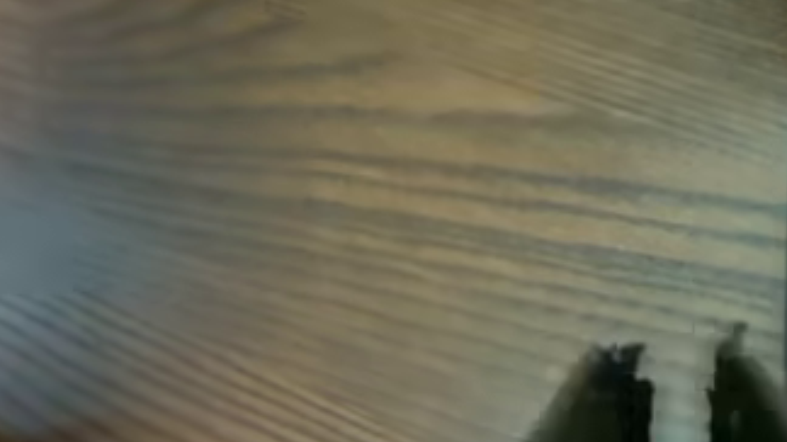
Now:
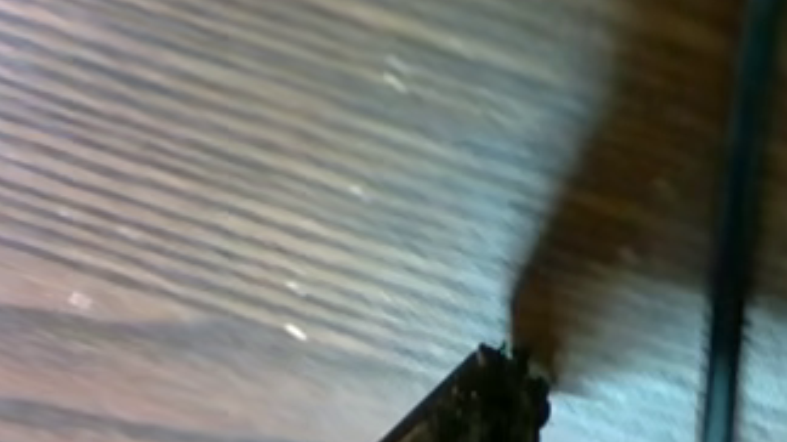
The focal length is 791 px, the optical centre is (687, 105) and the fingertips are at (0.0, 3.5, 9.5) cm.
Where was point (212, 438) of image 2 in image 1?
[563, 179]
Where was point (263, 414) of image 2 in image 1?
[592, 162]
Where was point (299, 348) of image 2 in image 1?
[616, 123]
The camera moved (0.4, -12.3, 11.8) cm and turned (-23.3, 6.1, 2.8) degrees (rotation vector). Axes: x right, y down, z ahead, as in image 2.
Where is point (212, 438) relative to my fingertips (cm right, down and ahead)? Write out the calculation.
Match in image 1: (563, 179)
Lens distortion: small
Corrected for the turn = (563, 179) rotated by (23.3, -6.1, -2.8) degrees = (462, -145)
Disparity in y = -145 − 438 = -583 px
Pixels from centre = -145 − 105 = -250 px
Depth = (focal length × move down − pixels from centre × move ahead) / disparity = (791 × (-12.3) − (-250) × 11.8) / (-583) = (-9729.3 − (-2950)) / (-583) = -6779.3 / (-583) = 11.6 cm
Right of the camera = (x − centre x) × depth / focal length = (212 − 687) × 11.6 / 791 = -7.0 cm
Down from the camera = (y − centre y) × depth / focal length = (438 − 105) × 11.6 / 791 = 4.9 cm
From the fingertips = (right, down, depth) − fingertips = (-7.0, 4.9, 11.6) − (0.0, 3.5, 9.5) = (-7.0, 1.4, 2.1) cm
Between the fingers? no
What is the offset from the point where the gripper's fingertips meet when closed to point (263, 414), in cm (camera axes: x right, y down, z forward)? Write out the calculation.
Match in image 1: (592, 162)
Lens distortion: small
Corrected for the turn = (592, 162) rotated by (23.3, -6.1, -2.8) degrees = (491, -165)
Disparity in y = -165 − 414 = -579 px
Pixels from centre = -165 − 105 = -270 px
Depth = (focal length × move down − pixels from centre × move ahead) / disparity = (791 × (-12.3) − (-270) × 11.8) / (-579) = (-9729.3 − (-3186)) / (-579) = -6543.3 / (-579) = 11.3 cm
Right of the camera = (x − centre x) × depth / focal length = (263 − 687) × 11.3 / 791 = -6.1 cm
Down from the camera = (y − centre y) × depth / focal length = (414 − 105) × 11.3 / 791 = 4.4 cm
From the fingertips = (right, down, depth) − fingertips = (-6.1, 4.4, 11.3) − (0.0, 3.5, 9.5) = (-6.1, 0.9, 1.8) cm
Between the fingers? no
